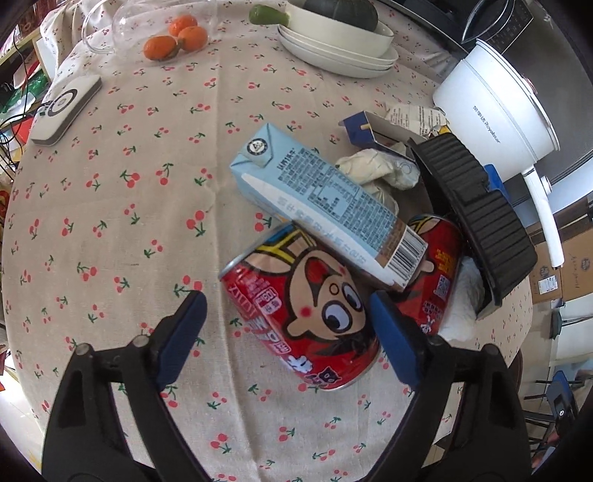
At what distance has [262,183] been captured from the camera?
107mm

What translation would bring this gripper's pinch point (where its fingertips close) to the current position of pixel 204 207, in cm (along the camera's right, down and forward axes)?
(-5.5, -5.2, 1.5)

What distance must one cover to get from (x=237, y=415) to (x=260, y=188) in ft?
0.453

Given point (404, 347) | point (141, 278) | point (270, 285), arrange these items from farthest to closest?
point (141, 278)
point (270, 285)
point (404, 347)

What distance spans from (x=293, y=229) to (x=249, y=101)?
0.150 meters

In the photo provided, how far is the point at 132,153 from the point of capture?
142mm

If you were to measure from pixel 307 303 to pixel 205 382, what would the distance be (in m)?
0.085

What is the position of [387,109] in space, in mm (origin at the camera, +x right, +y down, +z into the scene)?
(125, -154, 234)

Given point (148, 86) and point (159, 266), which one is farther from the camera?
point (148, 86)

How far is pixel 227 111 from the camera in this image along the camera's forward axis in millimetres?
176

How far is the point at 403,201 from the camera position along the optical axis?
190mm

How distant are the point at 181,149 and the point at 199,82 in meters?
0.091

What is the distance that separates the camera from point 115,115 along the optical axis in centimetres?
14.7

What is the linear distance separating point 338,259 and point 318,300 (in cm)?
2.7

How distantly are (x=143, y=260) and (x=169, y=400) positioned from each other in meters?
0.093

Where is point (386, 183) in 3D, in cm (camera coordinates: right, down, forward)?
(7.8, -3.9, 16.3)

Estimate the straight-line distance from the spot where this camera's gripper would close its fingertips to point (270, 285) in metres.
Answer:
0.035

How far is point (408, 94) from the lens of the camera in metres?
0.286

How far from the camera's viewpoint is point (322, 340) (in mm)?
96

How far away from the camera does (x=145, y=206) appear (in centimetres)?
13.4

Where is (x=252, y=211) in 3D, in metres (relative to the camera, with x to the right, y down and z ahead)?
(-0.023, -0.015, 0.155)

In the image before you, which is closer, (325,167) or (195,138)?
(325,167)

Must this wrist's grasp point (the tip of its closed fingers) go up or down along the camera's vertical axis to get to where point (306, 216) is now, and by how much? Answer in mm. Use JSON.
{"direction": "up", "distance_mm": 43}

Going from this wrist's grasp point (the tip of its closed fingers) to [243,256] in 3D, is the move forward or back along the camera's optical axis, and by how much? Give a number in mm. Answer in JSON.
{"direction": "back", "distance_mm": 27}

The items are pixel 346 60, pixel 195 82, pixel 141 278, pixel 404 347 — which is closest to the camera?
pixel 404 347

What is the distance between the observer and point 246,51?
214mm

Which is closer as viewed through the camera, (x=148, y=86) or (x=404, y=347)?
(x=404, y=347)
